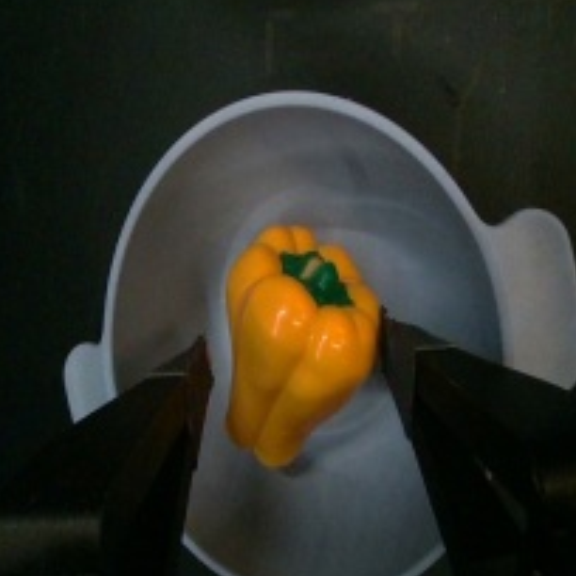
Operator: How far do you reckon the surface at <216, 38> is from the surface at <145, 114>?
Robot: 4.5 cm
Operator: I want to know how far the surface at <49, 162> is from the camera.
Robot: 23.3 cm
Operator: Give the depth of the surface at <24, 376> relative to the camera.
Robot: 25.8 cm
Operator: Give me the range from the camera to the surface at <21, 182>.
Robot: 24.0 cm
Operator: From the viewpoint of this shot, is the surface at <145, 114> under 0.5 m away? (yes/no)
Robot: yes
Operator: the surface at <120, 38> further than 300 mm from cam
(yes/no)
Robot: no
